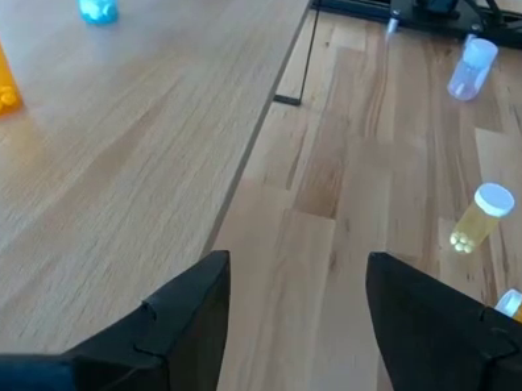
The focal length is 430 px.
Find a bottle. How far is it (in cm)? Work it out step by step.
Position in the image: (468, 78)
Edges: (459, 99), (484, 40)
Size in the image = sqrt((484 - 459)^2 + (99 - 40)^2) = 64 px
True size ≈ 6.8 cm
Depth = focal length * true size / size in the image = 430 * 6.8 / 64 = 45.7 cm
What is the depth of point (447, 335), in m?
0.07
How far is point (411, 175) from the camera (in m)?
0.41
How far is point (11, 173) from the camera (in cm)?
17.9
